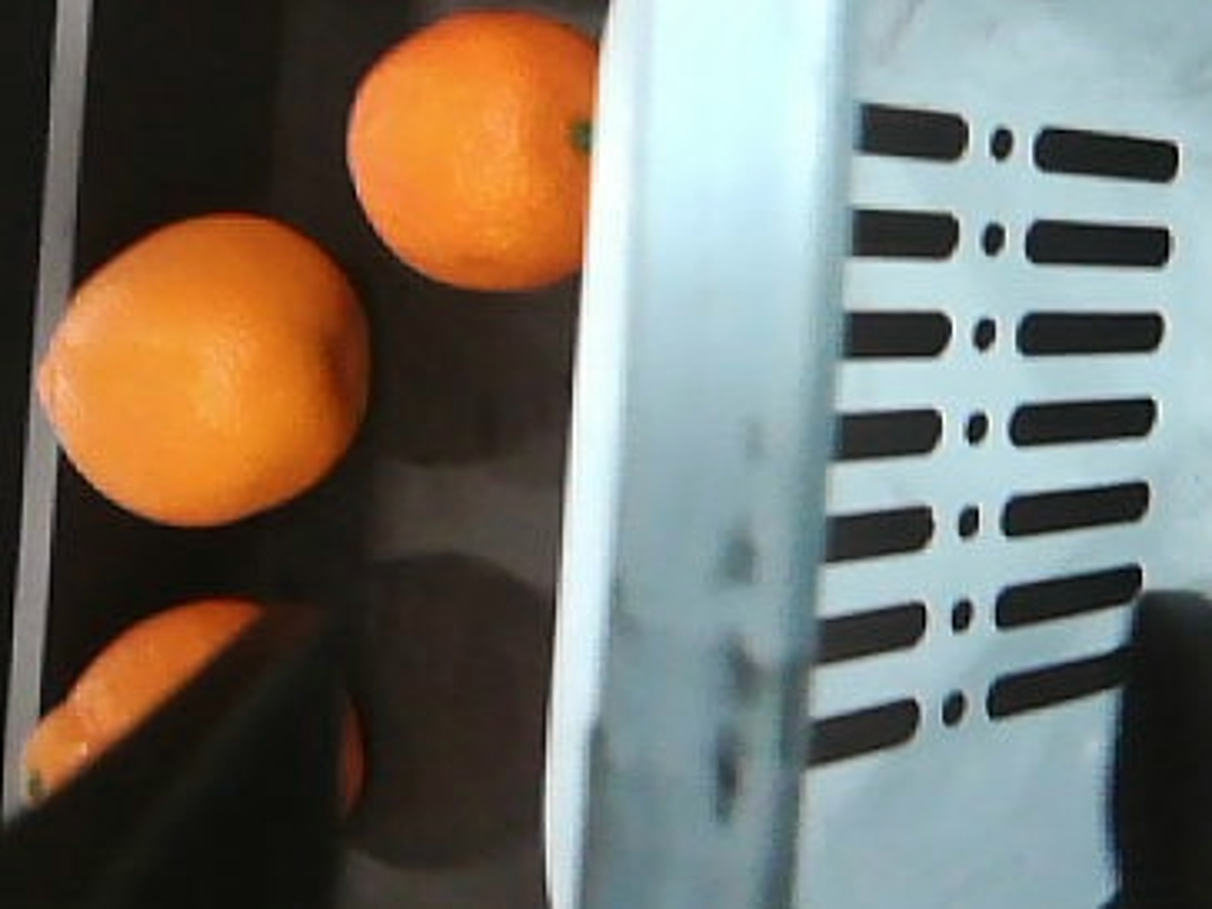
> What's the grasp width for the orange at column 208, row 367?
0.092 meters
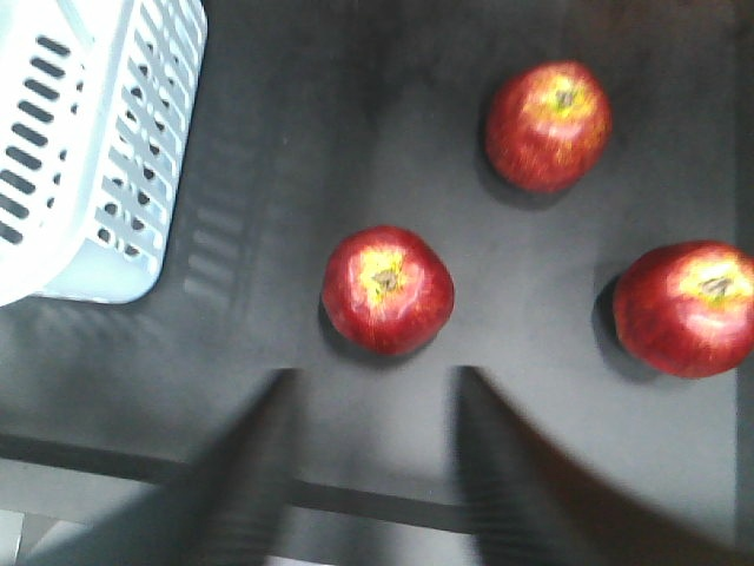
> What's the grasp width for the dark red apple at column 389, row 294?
0.072 meters
